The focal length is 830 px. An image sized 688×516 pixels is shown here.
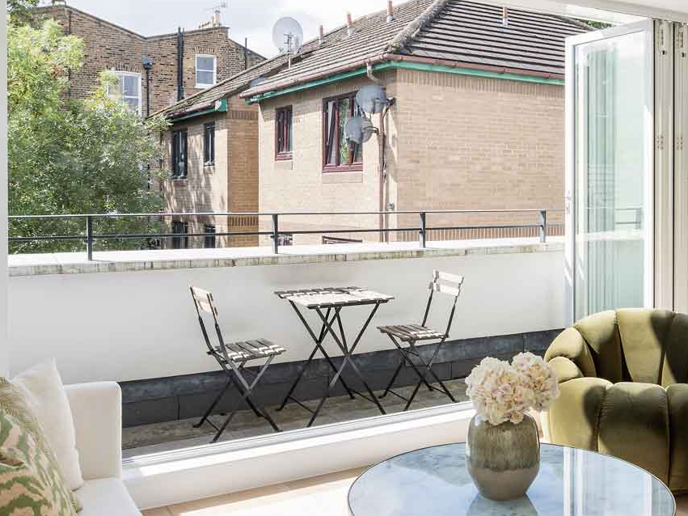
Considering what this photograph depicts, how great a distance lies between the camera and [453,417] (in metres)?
4.47

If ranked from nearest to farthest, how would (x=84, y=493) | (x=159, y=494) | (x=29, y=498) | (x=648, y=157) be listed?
1. (x=29, y=498)
2. (x=84, y=493)
3. (x=159, y=494)
4. (x=648, y=157)

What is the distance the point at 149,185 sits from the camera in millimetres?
10934

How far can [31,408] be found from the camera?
242cm

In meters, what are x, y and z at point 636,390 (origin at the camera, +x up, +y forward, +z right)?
(-0.57, 3.43, 1.25)

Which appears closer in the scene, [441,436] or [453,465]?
[453,465]

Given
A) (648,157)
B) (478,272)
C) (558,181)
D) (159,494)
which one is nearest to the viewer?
(159,494)

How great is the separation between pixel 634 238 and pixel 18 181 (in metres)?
7.32

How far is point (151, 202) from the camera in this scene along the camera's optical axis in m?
11.1

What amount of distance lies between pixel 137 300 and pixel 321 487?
1924 millimetres

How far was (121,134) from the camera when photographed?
10562 mm

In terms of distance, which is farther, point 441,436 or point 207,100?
point 207,100

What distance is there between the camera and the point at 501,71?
8898 millimetres

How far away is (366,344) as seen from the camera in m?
5.77

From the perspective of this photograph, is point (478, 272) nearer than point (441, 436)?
No

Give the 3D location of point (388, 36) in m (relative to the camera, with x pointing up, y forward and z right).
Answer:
(2.51, 9.29, 0.52)

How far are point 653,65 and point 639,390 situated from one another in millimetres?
2596

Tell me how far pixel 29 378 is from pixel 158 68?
427 inches

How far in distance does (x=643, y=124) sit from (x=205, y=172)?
8.83m

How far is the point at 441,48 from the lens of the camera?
8892 millimetres

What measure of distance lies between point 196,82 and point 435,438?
983cm

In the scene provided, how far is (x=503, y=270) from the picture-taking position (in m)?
6.38

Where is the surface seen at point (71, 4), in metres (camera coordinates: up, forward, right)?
(3.45, 11.69, -3.62)
